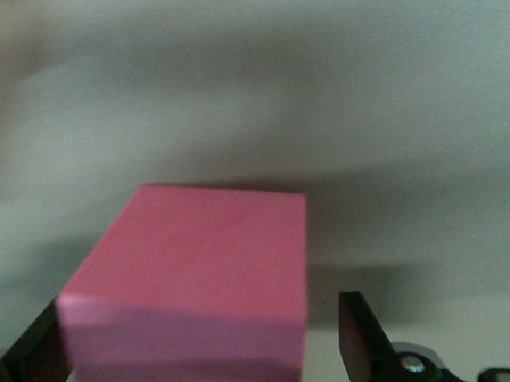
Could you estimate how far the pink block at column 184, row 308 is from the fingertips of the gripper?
around 67mm
